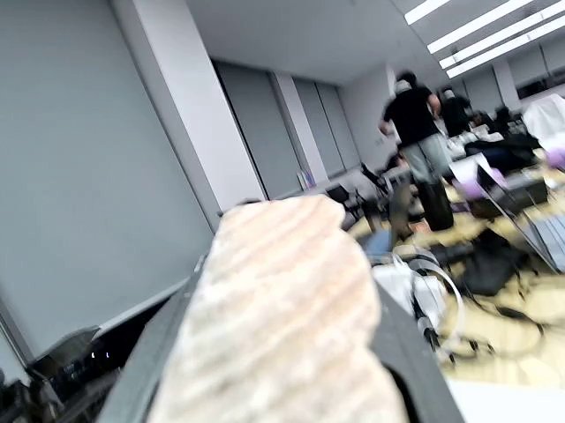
What's the distance from my viewpoint to the point at <445, 285>? In inches, please. Return JSON.
=> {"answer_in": 22.5}
What distance separates the point at <514, 263> from the camera? In inches, please. Return JSON.
=> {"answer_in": 23.2}
Is the distance from the camera to the point at <171, 324> greater than the distance to the point at <161, 193>? Return JSON.
=> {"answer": false}
Depth check: is the point at <327, 323> in front of the point at <175, 57> from the camera's point of view? Return JSON.
=> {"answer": true}
How far does the camera sit from the point at <118, 115>? In inches, please. Return JSON.
=> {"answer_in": 61.1}
Estimate the distance that separates the point at <161, 193> and the point at <445, 285>. In inches, please. Return JSON.
=> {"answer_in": 61.9}
Estimate the distance that separates the point at <118, 115> and the point at <514, 263>. In inches, please. Return JSON.
=> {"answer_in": 74.4}
Estimate the true distance between the point at <171, 324> and the point at <175, 57>. In inches, please. Return JSON.
=> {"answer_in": 79.7}
